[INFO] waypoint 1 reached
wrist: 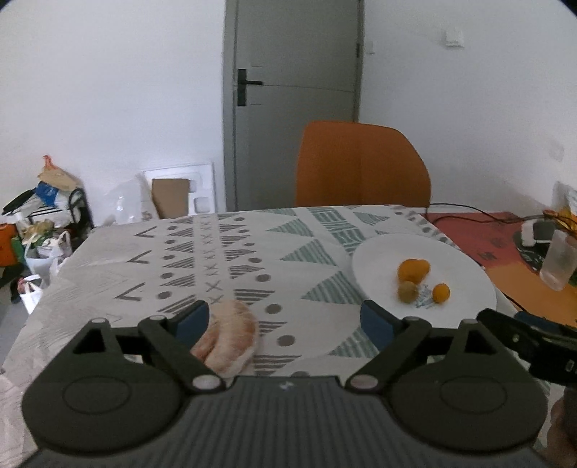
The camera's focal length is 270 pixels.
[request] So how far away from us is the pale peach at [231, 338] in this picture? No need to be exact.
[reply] 24 cm
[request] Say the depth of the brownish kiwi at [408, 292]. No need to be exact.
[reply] 30 cm
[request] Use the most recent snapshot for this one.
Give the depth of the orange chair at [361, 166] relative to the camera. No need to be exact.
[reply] 81 cm
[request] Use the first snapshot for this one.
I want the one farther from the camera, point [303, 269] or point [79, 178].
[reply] point [79, 178]
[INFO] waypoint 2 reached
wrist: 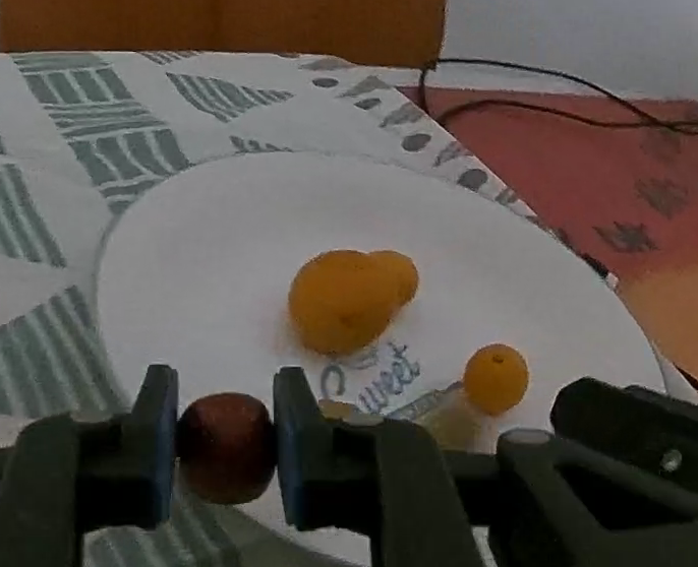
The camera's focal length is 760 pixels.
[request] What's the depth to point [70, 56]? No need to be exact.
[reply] 42 cm
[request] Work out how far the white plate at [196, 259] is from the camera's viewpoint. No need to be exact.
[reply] 27 cm
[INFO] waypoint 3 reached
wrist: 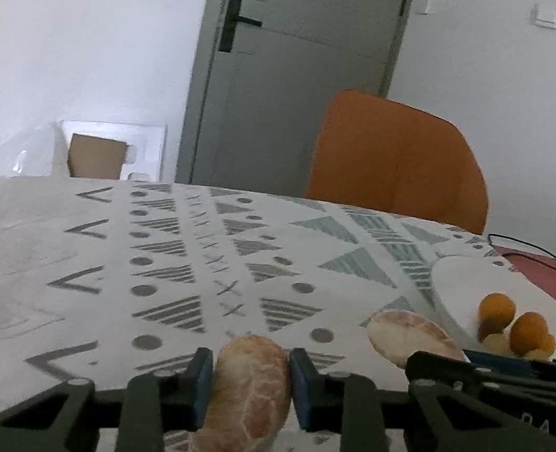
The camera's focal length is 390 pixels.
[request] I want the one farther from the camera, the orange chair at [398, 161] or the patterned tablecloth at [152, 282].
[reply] the orange chair
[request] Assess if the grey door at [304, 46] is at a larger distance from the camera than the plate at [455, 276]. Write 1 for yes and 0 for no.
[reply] 1
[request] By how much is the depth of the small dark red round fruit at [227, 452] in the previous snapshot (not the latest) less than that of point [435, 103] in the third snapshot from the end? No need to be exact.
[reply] 82 cm
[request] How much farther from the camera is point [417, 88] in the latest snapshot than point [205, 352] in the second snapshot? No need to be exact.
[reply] 127 cm
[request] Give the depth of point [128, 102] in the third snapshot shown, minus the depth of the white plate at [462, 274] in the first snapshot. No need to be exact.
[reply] 116 cm
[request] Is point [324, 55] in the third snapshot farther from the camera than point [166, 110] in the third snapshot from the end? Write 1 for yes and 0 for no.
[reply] 1
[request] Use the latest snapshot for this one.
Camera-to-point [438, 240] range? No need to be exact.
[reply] 52 cm
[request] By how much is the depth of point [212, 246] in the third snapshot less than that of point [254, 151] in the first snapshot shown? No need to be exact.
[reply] 125 cm
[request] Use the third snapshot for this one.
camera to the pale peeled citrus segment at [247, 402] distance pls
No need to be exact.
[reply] 12 cm
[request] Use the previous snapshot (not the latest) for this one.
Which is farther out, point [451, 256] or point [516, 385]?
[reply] point [451, 256]
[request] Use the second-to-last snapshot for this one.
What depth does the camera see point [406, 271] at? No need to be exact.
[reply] 30 cm
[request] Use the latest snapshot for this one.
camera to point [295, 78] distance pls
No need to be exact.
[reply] 161 cm
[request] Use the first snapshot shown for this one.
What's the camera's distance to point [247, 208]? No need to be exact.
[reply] 178 cm
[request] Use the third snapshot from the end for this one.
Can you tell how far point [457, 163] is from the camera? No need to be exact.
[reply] 92 cm
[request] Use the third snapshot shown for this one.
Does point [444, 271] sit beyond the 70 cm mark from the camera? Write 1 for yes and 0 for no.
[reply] 0
